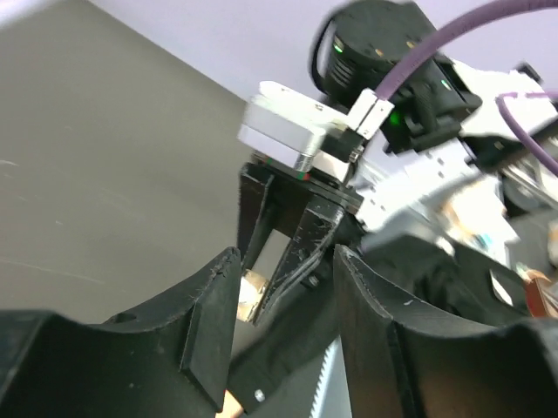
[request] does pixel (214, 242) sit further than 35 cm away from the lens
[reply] yes
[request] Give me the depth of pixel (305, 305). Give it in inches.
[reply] Close to 23.3 in.
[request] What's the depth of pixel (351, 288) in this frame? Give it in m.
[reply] Approximately 0.098 m.
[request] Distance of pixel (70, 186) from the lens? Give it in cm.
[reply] It's roughly 55.3 cm from the lens.
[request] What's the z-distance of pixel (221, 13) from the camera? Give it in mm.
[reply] 729 mm or so.
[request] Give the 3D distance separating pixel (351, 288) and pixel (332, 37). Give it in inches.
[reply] roughly 6.9 in
